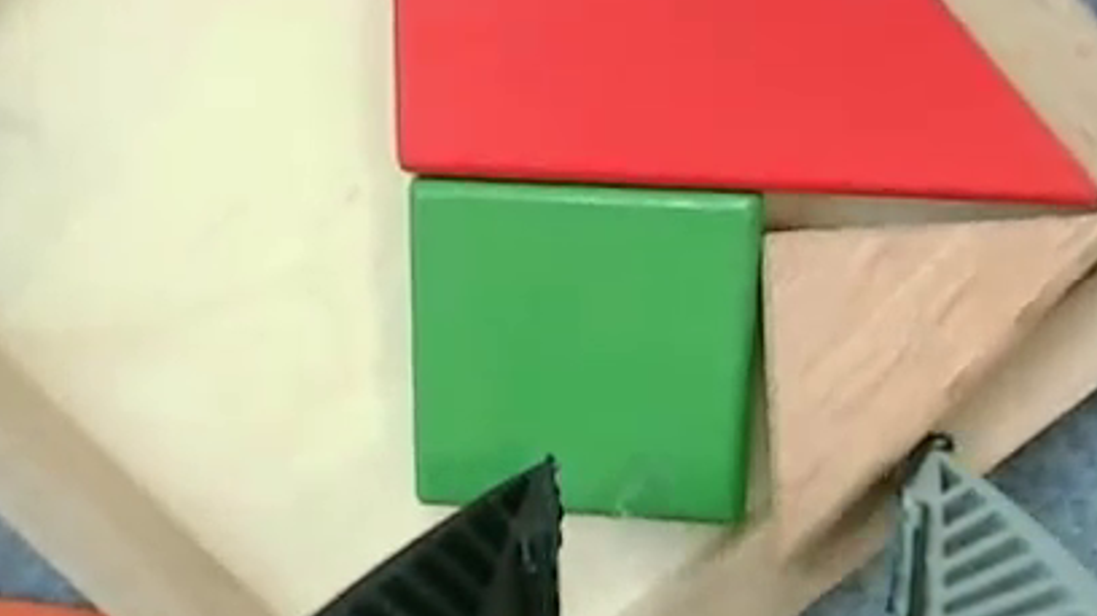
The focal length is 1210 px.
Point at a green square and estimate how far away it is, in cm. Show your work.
Pixel: (587, 340)
Edge pixels: (413, 343), (760, 360)
Size in the image = √((760 - 413)² + (360 - 343)²) = 347 px
True size ≈ 3.6 cm
Depth = focal length × true size / size in the image = 1210 × 3.6 / 347 = 12.6 cm
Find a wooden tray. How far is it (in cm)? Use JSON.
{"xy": [6, 455], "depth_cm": 13.7}
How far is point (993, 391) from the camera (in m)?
0.123
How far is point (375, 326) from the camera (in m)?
0.135
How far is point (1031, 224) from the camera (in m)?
0.118
